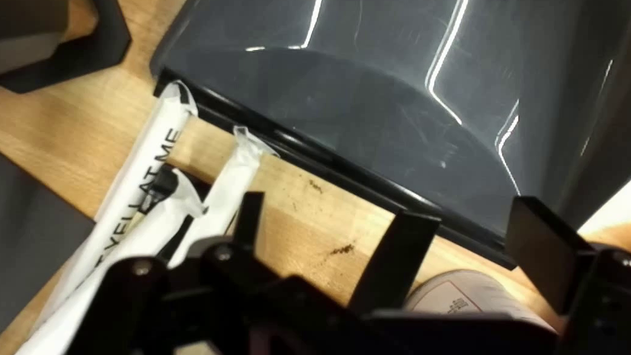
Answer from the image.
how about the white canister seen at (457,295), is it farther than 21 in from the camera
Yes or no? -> no
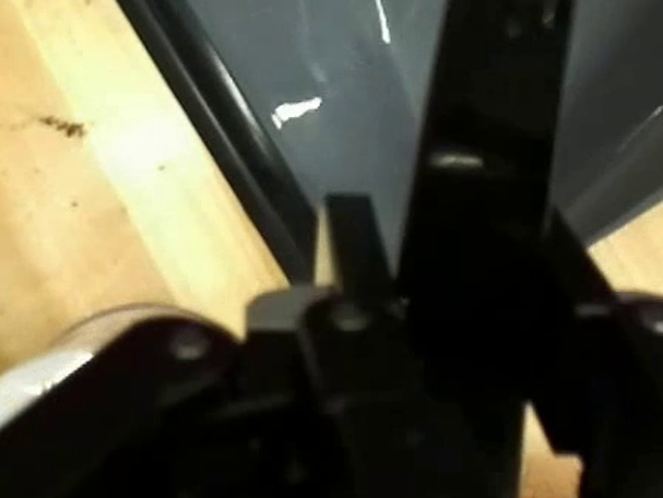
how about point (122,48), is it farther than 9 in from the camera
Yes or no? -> yes
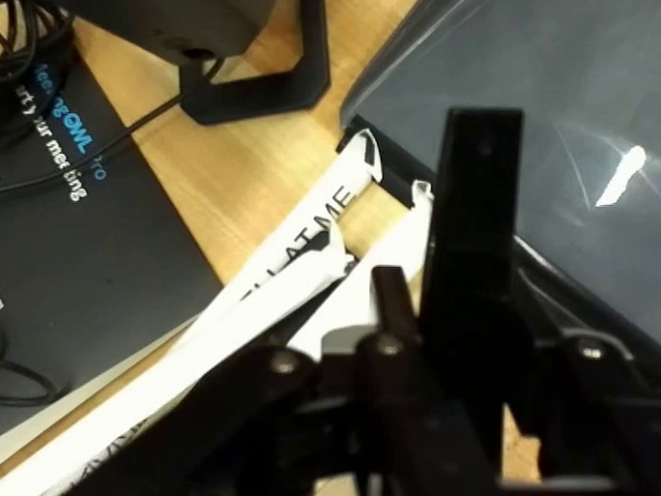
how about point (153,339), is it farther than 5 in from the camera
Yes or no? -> yes
